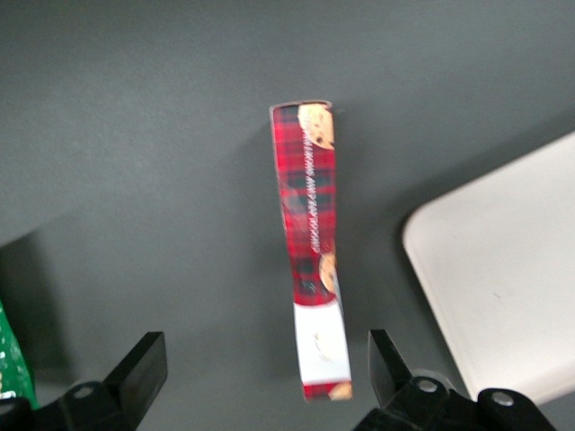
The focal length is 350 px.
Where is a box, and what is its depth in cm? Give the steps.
Position in the image: (313, 235)
Edge pixels: (301, 102), (321, 396)
Apparent span = √((321 - 301)² + (396 - 102)²) = 295 px
Real span ≈ 23.0 cm
Depth = focal length × real span / apparent span = 350 × 23.0 / 295 = 27.3 cm
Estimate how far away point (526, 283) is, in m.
0.364
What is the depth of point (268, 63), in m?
0.308
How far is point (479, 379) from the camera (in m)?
0.389
